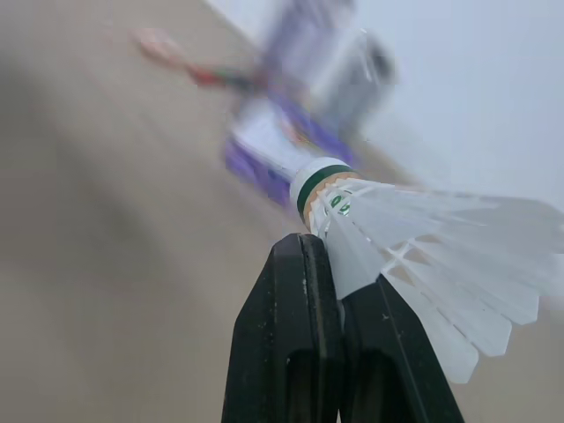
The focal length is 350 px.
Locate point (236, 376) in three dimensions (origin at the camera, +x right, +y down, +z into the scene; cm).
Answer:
(-0.8, 2.7, 5.7)

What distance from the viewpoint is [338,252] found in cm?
7.7

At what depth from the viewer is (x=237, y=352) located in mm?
60

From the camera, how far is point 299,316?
0.202 ft

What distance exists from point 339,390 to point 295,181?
7.8 centimetres

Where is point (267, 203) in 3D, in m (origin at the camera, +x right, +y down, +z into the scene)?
(-0.016, -0.008, 0.332)

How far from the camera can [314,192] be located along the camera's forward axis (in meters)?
0.11

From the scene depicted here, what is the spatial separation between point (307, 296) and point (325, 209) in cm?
4.3

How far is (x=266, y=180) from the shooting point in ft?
1.11

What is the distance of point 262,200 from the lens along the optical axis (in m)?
0.33

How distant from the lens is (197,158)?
0.34m

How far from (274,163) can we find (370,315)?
27.3 cm

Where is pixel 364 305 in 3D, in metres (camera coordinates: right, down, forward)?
(0.015, 0.017, 0.064)

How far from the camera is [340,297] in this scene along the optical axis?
2.63 inches

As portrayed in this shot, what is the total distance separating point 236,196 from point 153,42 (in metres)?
0.28

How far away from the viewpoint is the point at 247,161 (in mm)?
338
